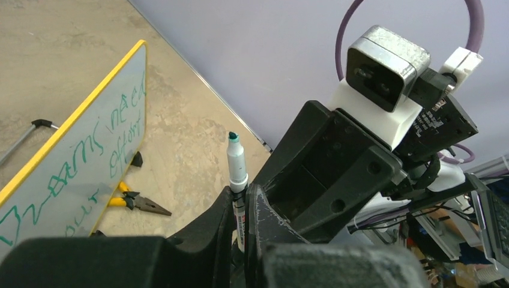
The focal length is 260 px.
Estimate the distance from the fingertips to the white marker @ (236, 163). Answer in mm. Reply in plain English.

Straight-line range from the fingertips to the white marker @ (236, 163): 33 millimeters.

